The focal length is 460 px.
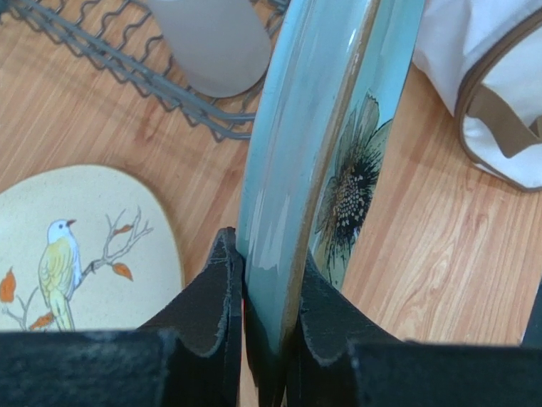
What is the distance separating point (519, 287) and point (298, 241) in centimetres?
34.2

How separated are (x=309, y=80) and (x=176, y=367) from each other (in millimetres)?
68

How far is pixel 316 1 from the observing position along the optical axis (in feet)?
0.295

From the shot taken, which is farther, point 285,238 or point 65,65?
point 65,65

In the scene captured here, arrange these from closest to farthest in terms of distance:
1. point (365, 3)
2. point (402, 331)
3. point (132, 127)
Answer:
point (365, 3) < point (402, 331) < point (132, 127)

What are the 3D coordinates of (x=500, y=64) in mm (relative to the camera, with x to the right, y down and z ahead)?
(151, -92, 301)

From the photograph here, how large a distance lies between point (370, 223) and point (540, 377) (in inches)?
14.31

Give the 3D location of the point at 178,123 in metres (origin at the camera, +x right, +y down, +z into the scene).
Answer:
(-0.086, -0.074, 0.428)

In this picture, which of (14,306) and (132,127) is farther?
(132,127)

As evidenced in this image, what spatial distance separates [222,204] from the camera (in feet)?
1.325

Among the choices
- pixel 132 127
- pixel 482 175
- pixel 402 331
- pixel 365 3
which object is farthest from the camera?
pixel 132 127

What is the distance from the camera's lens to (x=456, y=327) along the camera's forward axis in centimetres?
36.3

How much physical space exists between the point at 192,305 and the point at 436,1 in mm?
378

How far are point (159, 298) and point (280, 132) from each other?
30.6cm

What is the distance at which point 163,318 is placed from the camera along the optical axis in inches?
3.20

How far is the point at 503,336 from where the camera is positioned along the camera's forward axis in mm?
359

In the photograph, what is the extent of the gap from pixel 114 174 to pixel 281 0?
23.1 centimetres

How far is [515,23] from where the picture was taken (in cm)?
29.8

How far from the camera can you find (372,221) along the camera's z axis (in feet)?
1.281

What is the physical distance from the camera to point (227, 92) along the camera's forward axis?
411 mm

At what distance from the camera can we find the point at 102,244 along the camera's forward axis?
39.3 centimetres

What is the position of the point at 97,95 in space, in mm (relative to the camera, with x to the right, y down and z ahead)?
(-168, -105, 443)

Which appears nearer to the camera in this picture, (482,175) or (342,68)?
(342,68)
